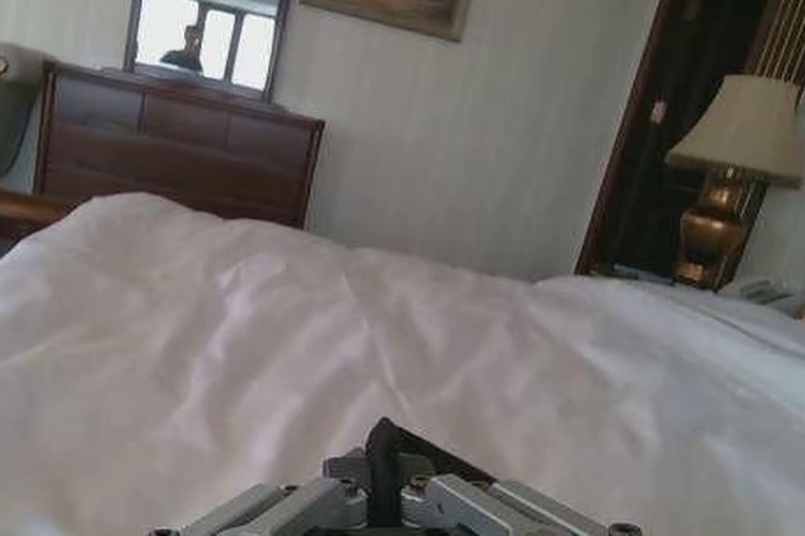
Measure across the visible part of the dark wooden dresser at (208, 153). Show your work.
True size ≈ 112.1 cm
Opposite edges: (43, 130), (312, 168)
Apparent size = sqrt((312 - 43)^2 + (168 - 130)^2) = 272 px
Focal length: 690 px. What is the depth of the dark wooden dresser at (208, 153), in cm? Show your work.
Distance from the camera = focal length * true size / apparent size = 690 * 112.1 / 272 = 284.4 cm
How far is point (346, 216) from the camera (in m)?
3.567
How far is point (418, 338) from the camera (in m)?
0.935
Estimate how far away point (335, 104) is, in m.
3.409
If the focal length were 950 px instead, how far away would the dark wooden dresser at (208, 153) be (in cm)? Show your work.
Distance from the camera = focal length * true size / apparent size = 950 * 112.1 / 272 = 391.5 cm
